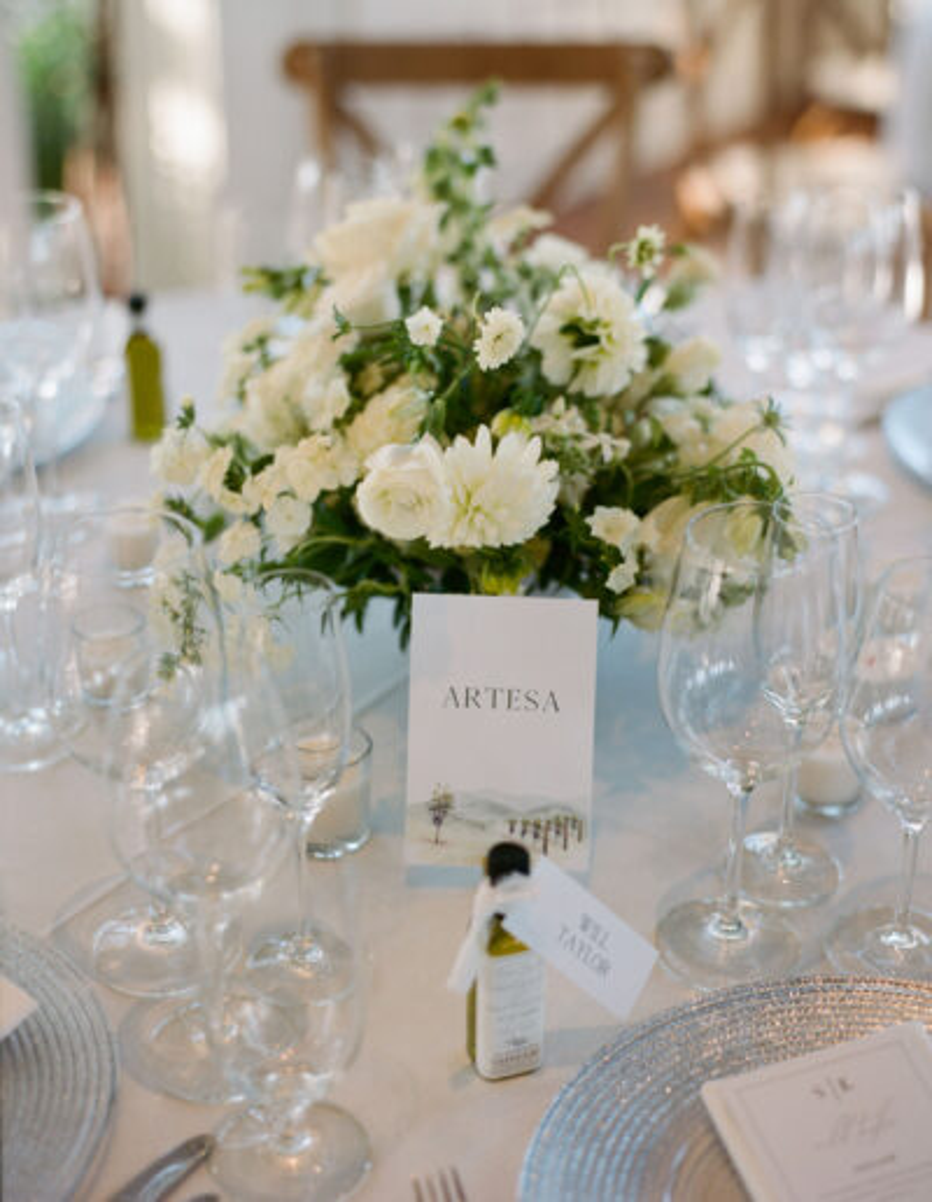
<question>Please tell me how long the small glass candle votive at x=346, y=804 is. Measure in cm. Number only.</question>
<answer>6.7</answer>
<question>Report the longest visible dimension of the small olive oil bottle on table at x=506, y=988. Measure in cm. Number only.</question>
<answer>10.5</answer>
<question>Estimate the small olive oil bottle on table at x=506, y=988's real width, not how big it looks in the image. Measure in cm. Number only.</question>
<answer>3.1</answer>
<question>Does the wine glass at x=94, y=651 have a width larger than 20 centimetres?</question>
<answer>no</answer>
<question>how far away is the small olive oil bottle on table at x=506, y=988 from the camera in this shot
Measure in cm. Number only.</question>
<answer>99.4</answer>
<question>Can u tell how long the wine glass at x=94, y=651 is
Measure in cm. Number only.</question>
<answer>24.3</answer>
